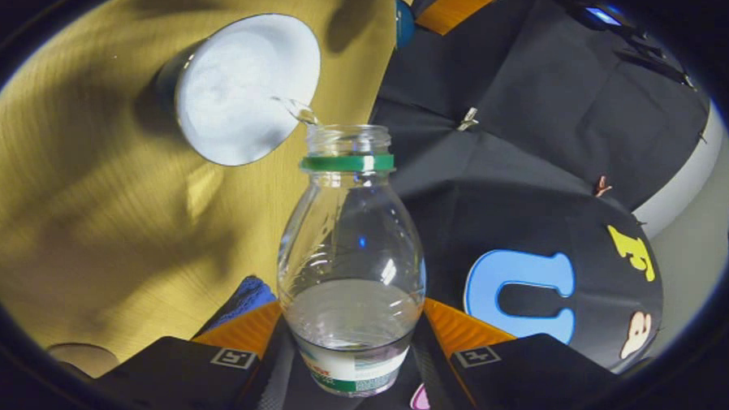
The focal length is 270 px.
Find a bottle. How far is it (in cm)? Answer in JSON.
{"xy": [352, 270], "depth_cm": 9.5}
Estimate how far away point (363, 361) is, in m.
0.10
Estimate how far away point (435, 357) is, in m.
0.09
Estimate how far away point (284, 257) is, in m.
0.10
